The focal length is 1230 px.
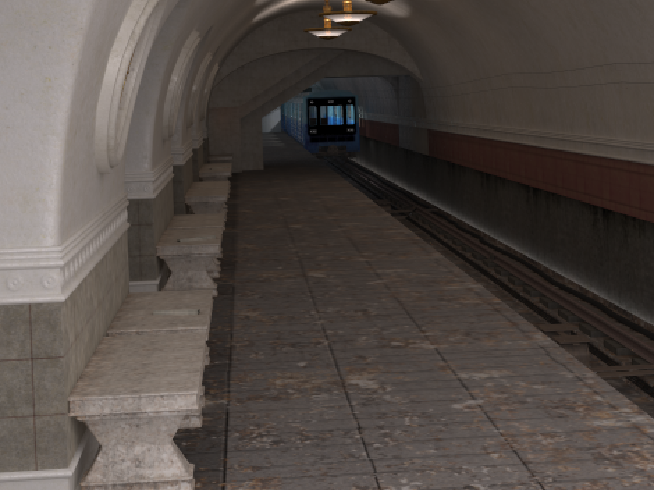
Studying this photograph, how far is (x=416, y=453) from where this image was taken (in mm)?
6590

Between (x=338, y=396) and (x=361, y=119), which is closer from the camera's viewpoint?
(x=338, y=396)

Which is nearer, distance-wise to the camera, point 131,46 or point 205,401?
point 131,46

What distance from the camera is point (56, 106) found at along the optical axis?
565cm

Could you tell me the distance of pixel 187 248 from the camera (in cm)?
1192

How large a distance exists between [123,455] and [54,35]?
2.04 meters

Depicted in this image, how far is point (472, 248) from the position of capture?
2238cm

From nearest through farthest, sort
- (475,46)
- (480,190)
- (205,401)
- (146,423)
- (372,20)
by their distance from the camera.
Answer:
(146,423) → (205,401) → (475,46) → (480,190) → (372,20)

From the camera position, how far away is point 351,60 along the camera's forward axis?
3263 centimetres

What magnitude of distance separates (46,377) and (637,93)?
33.1 ft

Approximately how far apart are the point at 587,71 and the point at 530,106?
149 inches

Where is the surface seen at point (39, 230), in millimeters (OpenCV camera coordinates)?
(-1331, -71, 5774)

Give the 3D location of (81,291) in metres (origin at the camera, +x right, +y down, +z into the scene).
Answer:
(-1.28, 0.24, 6.53)

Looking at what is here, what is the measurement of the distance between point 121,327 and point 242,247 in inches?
321

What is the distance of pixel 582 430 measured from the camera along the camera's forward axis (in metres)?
6.88

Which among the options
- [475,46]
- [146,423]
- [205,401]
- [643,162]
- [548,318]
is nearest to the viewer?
[146,423]

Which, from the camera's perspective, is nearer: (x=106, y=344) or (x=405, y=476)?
(x=405, y=476)

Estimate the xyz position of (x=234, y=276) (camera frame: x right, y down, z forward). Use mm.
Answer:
(-985, 326, 13279)

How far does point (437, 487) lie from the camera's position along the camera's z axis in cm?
601

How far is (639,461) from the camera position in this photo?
629cm

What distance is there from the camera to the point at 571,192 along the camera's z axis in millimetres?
17838

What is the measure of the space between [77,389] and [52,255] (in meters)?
0.74

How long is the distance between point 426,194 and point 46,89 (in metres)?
27.5
